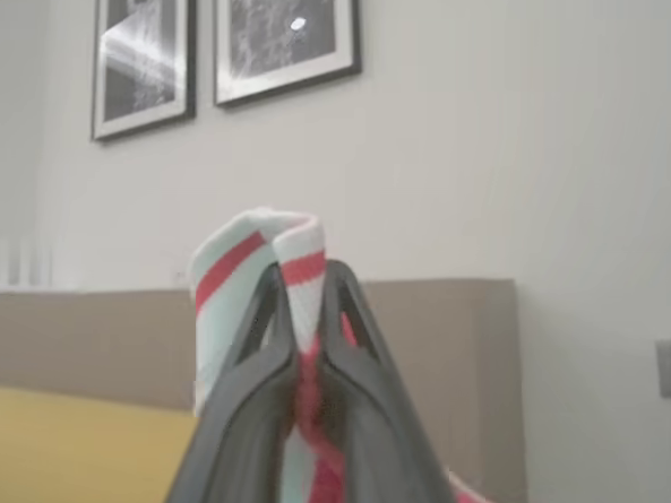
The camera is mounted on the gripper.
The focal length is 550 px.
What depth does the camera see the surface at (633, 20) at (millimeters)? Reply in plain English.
From the lens, the surface at (633, 20) is about 944 mm away.
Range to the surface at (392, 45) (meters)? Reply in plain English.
Measured from the camera, the surface at (392, 45) is 1.162 m away.
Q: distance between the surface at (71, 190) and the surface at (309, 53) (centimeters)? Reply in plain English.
The surface at (71, 190) and the surface at (309, 53) sit about 87.2 cm from each other.
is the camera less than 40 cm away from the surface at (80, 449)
No
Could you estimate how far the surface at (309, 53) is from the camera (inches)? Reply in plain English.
The surface at (309, 53) lies at roughly 48.4 in from the camera.
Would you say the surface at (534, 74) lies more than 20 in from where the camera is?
Yes
